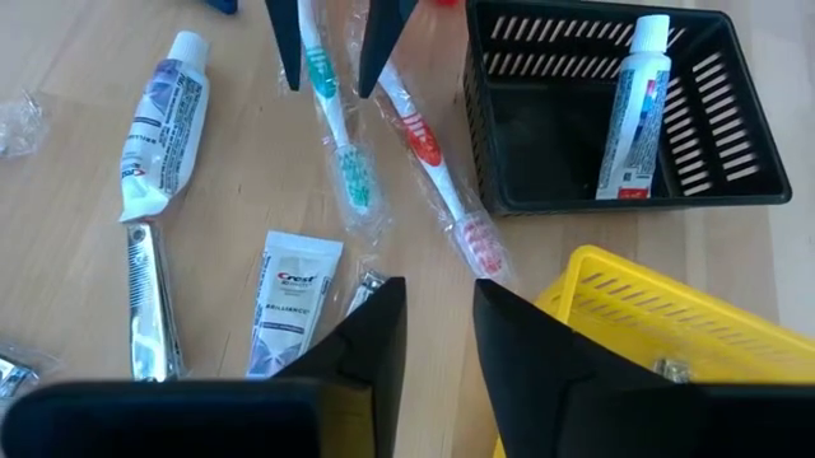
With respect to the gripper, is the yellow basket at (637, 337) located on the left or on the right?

right

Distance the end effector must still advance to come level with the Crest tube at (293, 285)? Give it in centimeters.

7.3 cm

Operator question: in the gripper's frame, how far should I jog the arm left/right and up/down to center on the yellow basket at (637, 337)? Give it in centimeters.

11.1 cm right / 7.4 cm down

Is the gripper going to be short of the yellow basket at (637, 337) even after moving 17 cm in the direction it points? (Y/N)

N

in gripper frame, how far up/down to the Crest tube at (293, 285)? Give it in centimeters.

3.7 cm down

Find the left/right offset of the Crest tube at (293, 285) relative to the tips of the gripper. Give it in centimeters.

6.2 cm left

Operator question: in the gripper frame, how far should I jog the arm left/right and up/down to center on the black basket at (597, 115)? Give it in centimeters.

11.0 cm right / 3.1 cm up

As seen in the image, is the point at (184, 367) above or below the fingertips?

below

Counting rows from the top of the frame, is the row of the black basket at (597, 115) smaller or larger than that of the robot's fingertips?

smaller

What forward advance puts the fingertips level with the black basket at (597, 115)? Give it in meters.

0.172 m

